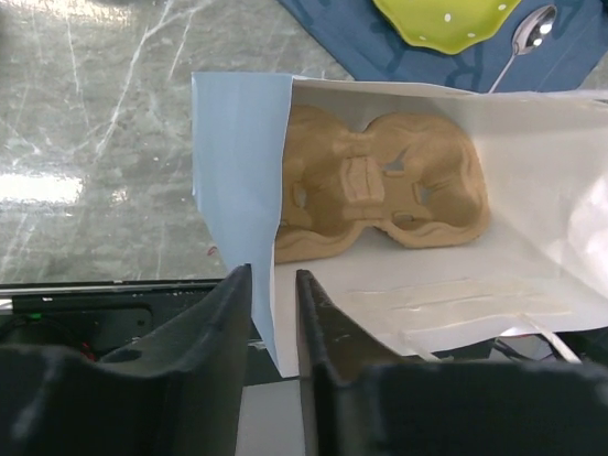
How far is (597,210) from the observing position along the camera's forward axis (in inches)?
10.09

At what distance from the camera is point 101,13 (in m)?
0.33

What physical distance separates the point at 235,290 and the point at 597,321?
0.22 metres

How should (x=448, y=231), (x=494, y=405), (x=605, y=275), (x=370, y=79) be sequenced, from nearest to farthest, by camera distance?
1. (x=494, y=405)
2. (x=605, y=275)
3. (x=448, y=231)
4. (x=370, y=79)

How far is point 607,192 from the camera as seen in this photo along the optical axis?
252 millimetres

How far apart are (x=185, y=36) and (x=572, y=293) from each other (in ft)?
1.12

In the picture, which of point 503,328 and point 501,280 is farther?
point 501,280

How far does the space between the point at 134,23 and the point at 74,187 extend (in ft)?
0.48

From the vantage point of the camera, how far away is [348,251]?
29.2cm

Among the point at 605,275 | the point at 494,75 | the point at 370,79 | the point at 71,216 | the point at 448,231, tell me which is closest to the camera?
the point at 605,275

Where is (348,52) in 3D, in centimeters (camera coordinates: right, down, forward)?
(4.2, -16.7, 40.8)

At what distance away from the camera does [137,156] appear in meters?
0.37

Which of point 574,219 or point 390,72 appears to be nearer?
point 574,219

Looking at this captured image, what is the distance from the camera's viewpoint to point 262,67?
388mm

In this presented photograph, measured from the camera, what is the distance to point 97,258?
1.268 ft

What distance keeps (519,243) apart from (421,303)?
0.11 m

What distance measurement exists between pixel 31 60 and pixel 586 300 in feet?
1.37

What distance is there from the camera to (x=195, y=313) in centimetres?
9.9

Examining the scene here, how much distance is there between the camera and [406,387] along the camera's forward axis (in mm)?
32

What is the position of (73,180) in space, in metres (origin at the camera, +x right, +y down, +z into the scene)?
(-0.197, -0.041, 0.359)

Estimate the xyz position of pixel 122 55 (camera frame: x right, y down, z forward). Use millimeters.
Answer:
(-148, -141, 344)

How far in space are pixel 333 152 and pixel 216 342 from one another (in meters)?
0.24

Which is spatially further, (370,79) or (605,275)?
(370,79)
